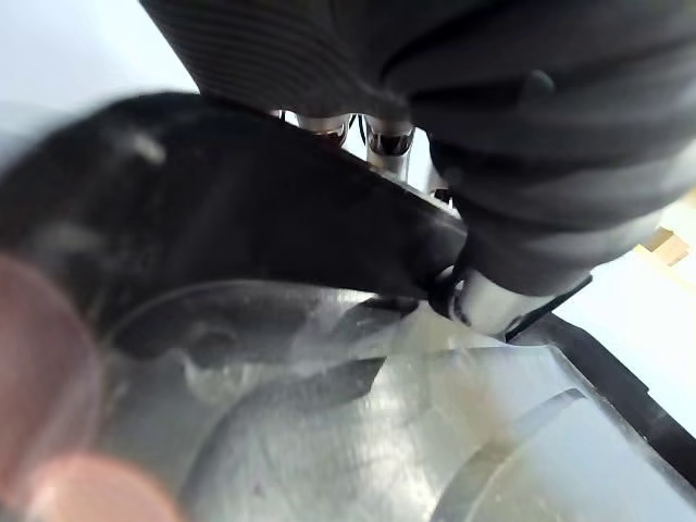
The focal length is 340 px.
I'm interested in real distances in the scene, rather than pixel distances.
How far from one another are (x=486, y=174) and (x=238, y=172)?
10.3 centimetres

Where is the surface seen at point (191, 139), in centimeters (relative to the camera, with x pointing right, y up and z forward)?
(-6.3, 5.4, 13.1)

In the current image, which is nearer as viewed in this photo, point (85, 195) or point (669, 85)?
point (669, 85)

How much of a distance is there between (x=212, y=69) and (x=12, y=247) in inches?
6.33

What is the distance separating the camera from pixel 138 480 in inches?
6.03

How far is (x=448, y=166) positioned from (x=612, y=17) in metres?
0.035

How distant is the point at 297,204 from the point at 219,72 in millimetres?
64

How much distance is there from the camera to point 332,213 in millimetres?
149

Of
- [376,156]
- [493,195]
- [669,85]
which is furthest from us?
[376,156]

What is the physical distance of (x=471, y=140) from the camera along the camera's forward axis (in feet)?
0.205

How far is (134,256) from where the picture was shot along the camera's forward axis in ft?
0.538

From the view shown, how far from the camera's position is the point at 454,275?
0.127m

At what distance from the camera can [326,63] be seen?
2.74 inches

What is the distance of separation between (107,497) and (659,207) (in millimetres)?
215

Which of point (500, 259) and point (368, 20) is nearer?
point (368, 20)

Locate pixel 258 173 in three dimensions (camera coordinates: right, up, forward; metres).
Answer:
(-0.039, 0.043, 0.138)

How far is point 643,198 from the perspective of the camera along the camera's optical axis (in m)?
0.062

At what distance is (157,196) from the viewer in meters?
0.145

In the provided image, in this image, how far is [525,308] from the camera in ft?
0.367

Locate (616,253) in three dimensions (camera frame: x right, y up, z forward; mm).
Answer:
(61, 6, 80)

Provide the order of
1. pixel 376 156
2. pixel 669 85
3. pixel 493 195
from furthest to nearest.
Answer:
1. pixel 376 156
2. pixel 493 195
3. pixel 669 85

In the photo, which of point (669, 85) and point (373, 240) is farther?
point (373, 240)

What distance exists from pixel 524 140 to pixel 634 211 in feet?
0.091
